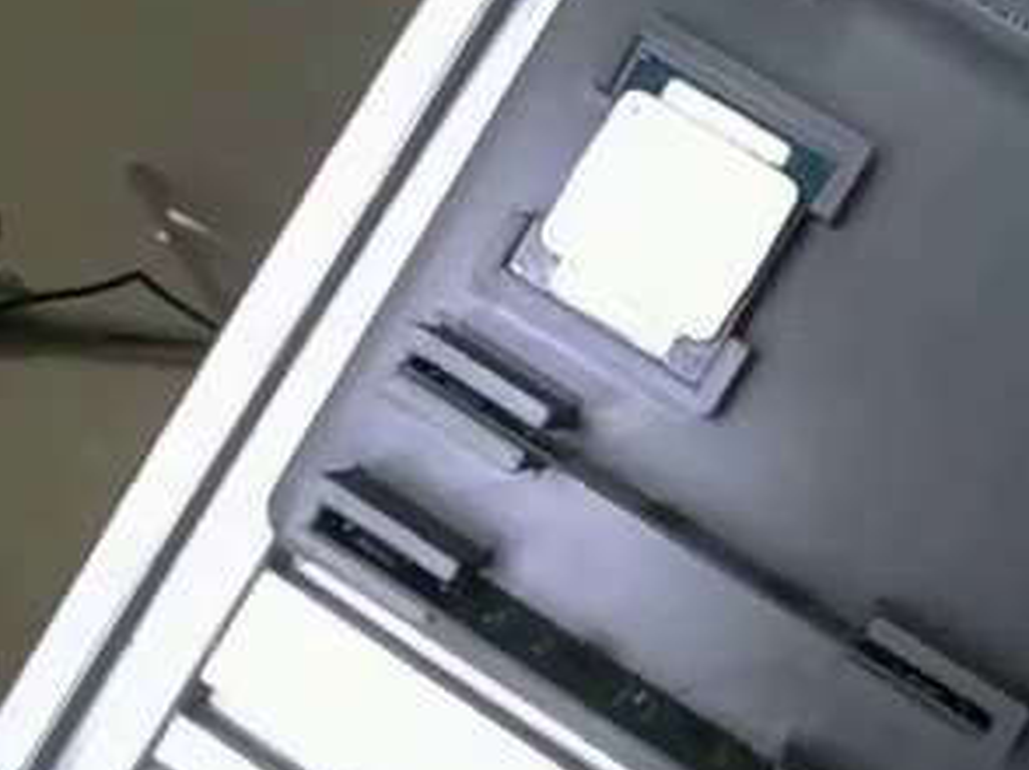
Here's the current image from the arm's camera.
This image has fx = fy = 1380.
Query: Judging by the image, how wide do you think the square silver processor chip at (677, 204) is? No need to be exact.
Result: It's about 4 centimetres across.
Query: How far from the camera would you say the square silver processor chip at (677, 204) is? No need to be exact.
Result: 28 centimetres.
